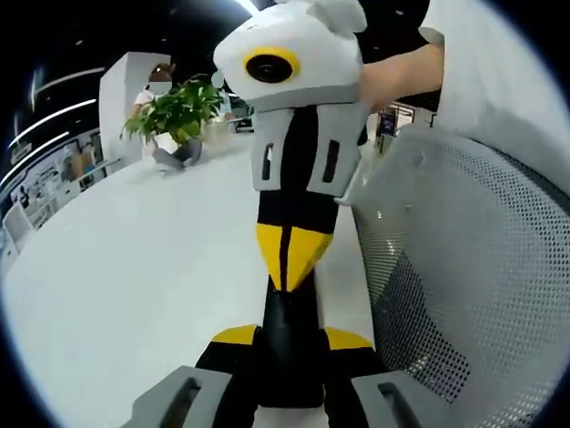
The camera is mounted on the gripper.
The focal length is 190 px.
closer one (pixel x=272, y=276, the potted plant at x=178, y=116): Pixel x=272, y=276.
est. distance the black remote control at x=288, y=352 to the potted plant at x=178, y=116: 667 mm.
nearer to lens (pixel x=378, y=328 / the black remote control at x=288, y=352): The black remote control at x=288, y=352.
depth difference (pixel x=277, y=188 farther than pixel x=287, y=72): 52 mm.
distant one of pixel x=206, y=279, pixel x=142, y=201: Pixel x=142, y=201.
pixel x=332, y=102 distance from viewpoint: 100 mm.
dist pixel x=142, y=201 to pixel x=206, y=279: 303 mm.
